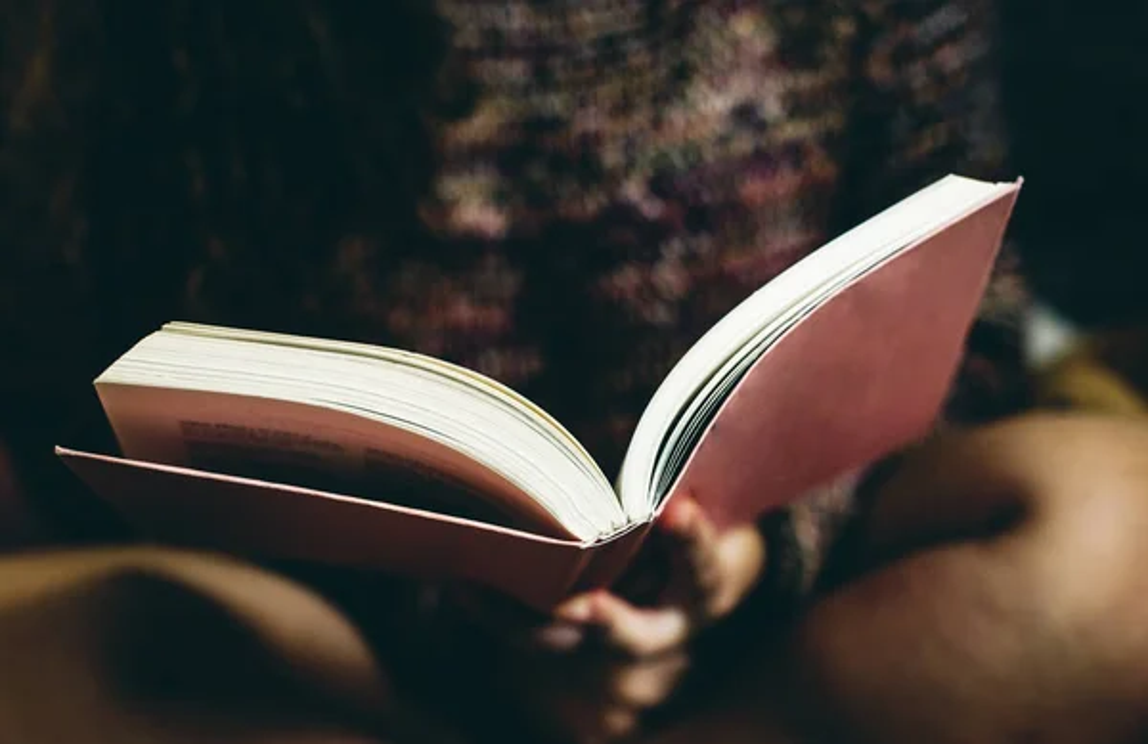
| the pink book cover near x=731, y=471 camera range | 530 millimeters |
